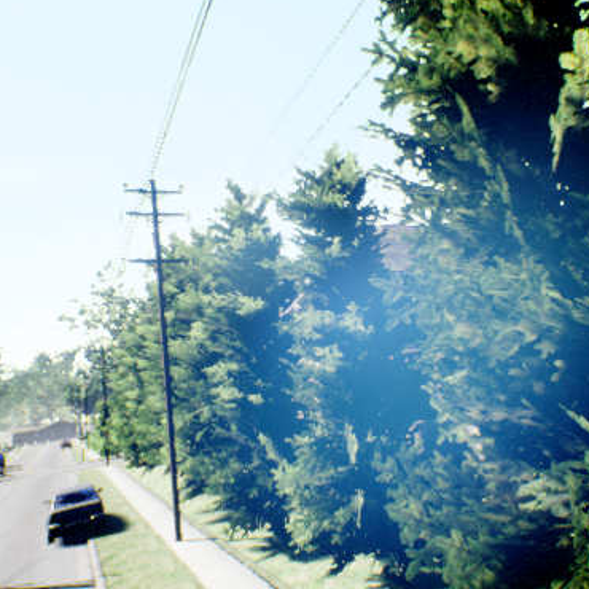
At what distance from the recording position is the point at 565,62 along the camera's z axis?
182 inches

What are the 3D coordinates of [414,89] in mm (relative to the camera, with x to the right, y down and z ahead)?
(1511, -2567, 6233)

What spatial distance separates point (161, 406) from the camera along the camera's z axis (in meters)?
24.4

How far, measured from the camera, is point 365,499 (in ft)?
31.1

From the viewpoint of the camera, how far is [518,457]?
693 centimetres

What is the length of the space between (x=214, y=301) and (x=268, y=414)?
12.2 feet

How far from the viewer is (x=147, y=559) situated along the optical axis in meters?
14.5

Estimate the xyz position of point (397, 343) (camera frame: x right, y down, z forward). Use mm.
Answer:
(2198, 1017, 10864)

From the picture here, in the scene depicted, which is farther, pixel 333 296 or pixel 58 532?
pixel 58 532

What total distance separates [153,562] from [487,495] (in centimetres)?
1138

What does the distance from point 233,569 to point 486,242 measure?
10.3 m

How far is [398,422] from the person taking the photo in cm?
1037

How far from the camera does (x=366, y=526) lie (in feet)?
28.6

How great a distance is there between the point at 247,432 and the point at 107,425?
33869 millimetres

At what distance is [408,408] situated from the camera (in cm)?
1017

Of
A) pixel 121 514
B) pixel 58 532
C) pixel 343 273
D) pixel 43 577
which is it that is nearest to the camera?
pixel 343 273

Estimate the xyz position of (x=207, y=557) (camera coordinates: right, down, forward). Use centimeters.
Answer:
(-227, 691, 1381)

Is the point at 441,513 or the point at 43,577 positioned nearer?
the point at 441,513

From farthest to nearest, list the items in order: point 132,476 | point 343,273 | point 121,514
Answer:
point 132,476
point 121,514
point 343,273

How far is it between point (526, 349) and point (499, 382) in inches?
20.0

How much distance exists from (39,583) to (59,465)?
46990mm

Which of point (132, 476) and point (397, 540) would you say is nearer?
point (397, 540)

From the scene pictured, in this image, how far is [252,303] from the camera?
48.0 feet
